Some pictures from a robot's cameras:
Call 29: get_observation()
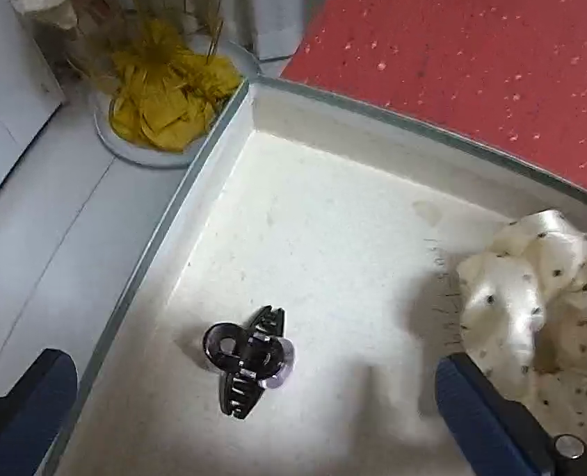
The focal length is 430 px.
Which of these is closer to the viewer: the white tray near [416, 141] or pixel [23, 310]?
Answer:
Pretty sure it's the white tray near [416, 141].
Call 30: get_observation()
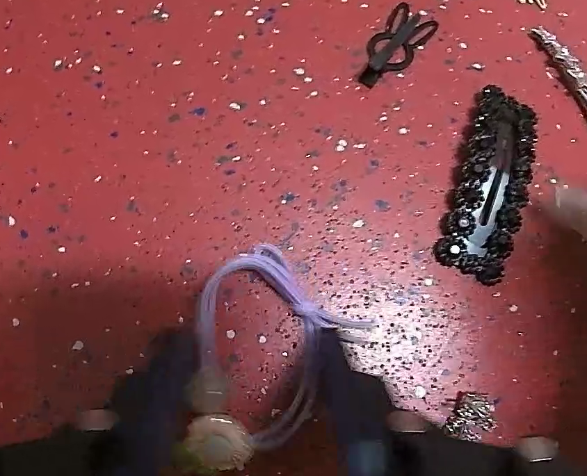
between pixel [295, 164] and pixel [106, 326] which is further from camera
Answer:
The more distant is pixel [295, 164].
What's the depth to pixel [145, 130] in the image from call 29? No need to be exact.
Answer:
Approximately 85 centimeters.
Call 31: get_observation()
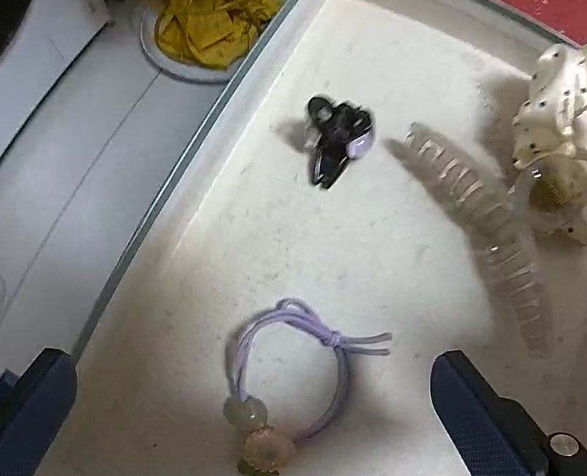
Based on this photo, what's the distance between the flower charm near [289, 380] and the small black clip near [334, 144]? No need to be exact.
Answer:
It comes to 10 centimeters.
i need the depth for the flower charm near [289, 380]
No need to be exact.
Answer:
Around 16 centimeters.
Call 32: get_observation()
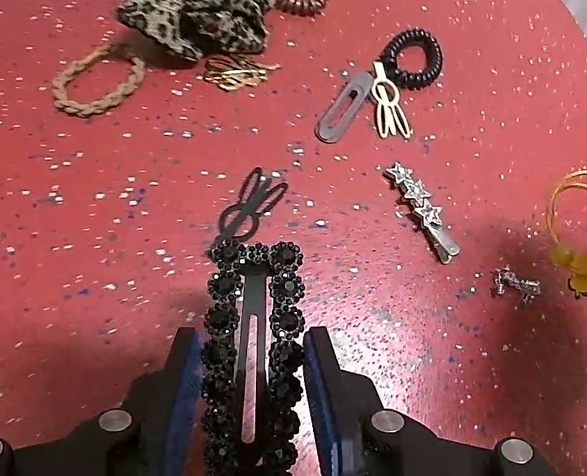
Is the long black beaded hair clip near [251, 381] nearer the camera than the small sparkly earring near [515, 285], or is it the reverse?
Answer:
The long black beaded hair clip, I think.
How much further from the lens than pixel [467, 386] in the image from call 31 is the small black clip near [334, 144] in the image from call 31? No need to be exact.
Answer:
It's 8 centimeters deeper.
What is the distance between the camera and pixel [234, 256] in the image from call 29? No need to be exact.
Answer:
Somewhere near 18 centimeters.
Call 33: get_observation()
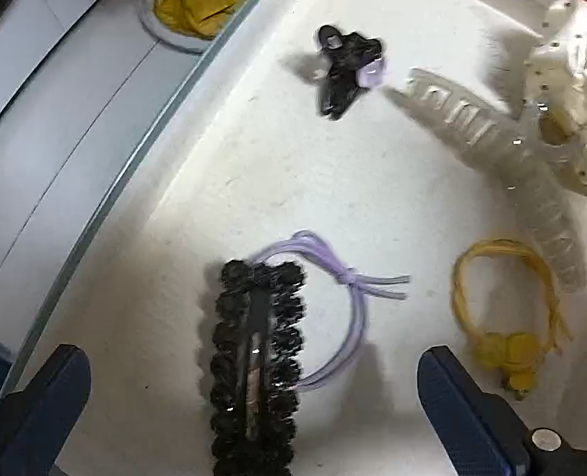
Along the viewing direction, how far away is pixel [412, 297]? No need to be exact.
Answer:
16 centimeters or so.
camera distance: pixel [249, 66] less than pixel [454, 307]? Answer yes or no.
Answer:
No.
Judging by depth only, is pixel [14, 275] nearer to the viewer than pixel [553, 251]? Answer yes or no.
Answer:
No.
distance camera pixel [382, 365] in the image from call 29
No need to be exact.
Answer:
It's 16 centimeters away.
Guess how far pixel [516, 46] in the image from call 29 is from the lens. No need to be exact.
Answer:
Roughly 25 centimeters from the viewpoint.
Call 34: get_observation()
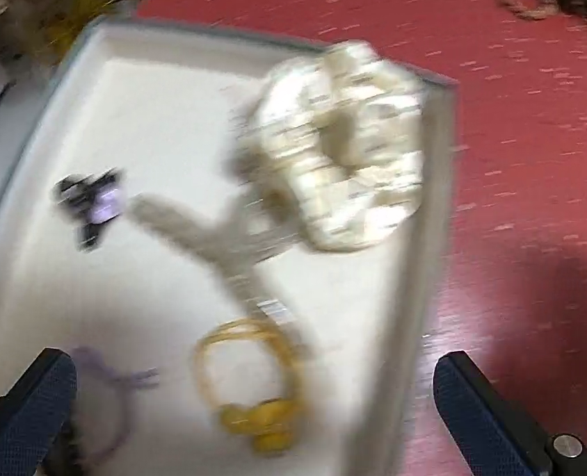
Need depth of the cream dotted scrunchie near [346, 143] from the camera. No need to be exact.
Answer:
Around 19 centimeters.
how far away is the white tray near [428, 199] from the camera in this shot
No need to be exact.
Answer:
It's about 21 centimeters away.
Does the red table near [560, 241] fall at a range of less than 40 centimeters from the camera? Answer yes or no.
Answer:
Yes.
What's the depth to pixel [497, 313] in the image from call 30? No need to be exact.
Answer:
Maybe 14 centimeters.
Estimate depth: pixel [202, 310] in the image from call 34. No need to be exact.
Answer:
Approximately 20 centimeters.
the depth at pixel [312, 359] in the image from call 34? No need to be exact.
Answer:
Somewhere near 19 centimeters.
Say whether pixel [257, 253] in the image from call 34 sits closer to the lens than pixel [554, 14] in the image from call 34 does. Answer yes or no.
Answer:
Yes.
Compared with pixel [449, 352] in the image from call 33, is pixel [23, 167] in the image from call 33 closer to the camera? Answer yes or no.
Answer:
No.
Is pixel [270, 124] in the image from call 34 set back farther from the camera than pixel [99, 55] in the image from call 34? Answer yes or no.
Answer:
No.
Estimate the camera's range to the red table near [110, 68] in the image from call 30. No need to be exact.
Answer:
Approximately 15 centimeters.
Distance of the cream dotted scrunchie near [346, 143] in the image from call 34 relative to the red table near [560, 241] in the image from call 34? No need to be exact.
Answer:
Best guess: 15 centimeters.
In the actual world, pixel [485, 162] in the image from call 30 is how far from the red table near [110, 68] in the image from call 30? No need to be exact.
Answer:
The distance is about 15 centimeters.
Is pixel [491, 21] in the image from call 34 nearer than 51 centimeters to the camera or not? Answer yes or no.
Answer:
Yes.
